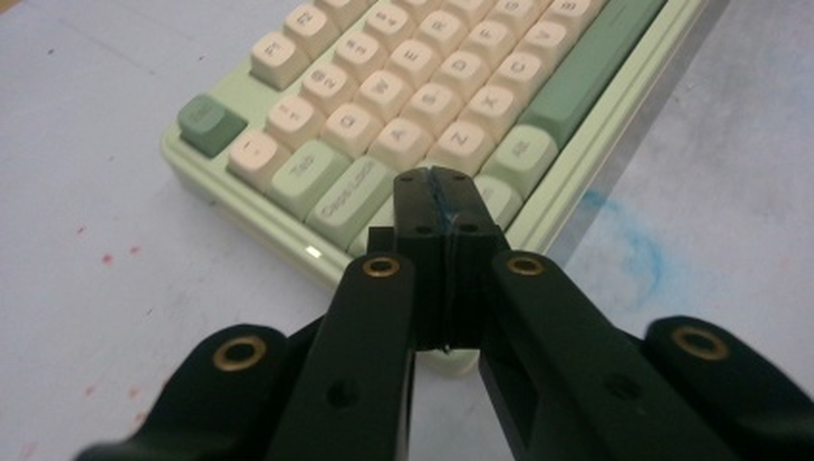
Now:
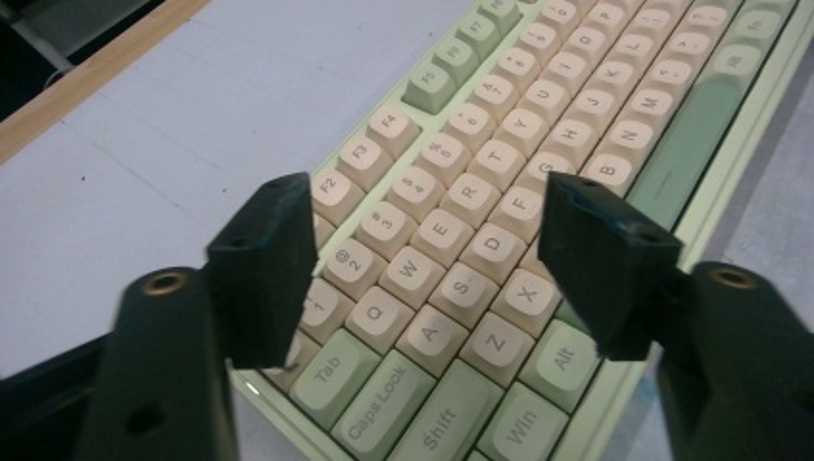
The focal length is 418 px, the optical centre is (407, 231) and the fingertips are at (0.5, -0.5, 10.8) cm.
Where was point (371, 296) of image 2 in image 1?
[341, 112]
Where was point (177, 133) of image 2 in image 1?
[150, 10]
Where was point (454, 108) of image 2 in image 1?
out of view
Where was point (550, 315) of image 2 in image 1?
[510, 122]
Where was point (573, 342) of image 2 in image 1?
[529, 136]
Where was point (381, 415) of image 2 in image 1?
[351, 199]
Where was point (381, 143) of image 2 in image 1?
out of view
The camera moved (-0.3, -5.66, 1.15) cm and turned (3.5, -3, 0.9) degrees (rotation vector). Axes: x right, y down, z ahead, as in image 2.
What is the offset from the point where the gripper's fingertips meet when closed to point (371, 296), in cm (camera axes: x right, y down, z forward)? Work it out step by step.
In image 1: (341, 112)
Lens distortion: small
Corrected for the turn = (341, 112) rotated by (-3.5, 3, -0.9) degrees = (362, 141)
Disparity in y = 141 - 296 = -155 px
Pixels from centre = 141 - 231 = -90 px
Depth = (focal length · move down - pixels from centre · move ahead) / disparity = (418 · (-5.66) - (-90) · 1.15) / (-155) = (-2365.88 - (-103.5)) / (-155) = -2262.38 / (-155) = 14.6 cm
Right of the camera = (x - centre x) · depth / focal length = (371 - 407) · 14.6 / 418 = -1.3 cm
Down from the camera = (y - centre y) · depth / focal length = (296 - 231) · 14.6 / 418 = 2.3 cm
From the fingertips = (right, down, depth) - fingertips = (-1.3, 2.3, 14.6) - (0.5, -0.5, 10.8) = (-1.8, 2.8, 3.8) cm
Is that point where the fingertips would close? no
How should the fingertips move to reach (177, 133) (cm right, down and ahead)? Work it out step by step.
In image 1: (150, 10)
Lens distortion: small
Corrected for the turn = (150, 10) rotated by (-3.5, 3, -0.9) degrees = (183, 51)
Disparity in y = 51 - 133 = -82 px
Pixels from centre = 51 - 231 = -180 px
Depth = (focal length · move down - pixels from centre · move ahead) / disparity = (418 · (-5.66) - (-180) · 1.15) / (-82) = (-2365.88 - (-207)) / (-82) = -2158.88 / (-82) = 26.3 cm
Right of the camera = (x - centre x) · depth / focal length = (177 - 407) · 26.3 / 418 = -14.5 cm
Down from the camera = (y - centre y) · depth / focal length = (133 - 231) · 26.3 / 418 = -6.2 cm
From the fingertips = (right, down, depth) - fingertips = (-14.5, -6.2, 26.3) - (0.5, -0.5, 10.8) = (-15.0, -5.7, 15.5) cm
Is that point where the fingertips would close? no
